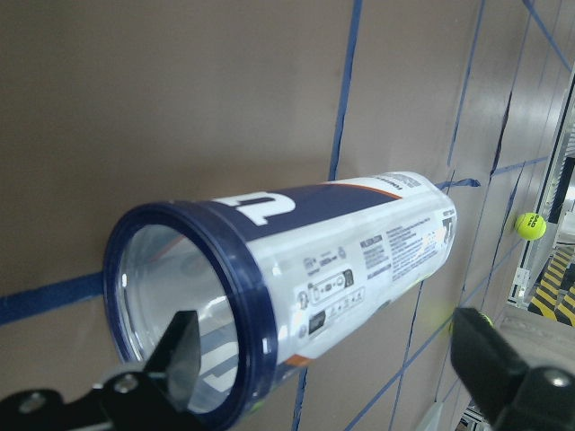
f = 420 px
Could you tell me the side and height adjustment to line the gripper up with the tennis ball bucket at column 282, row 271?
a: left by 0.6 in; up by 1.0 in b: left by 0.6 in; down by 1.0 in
a
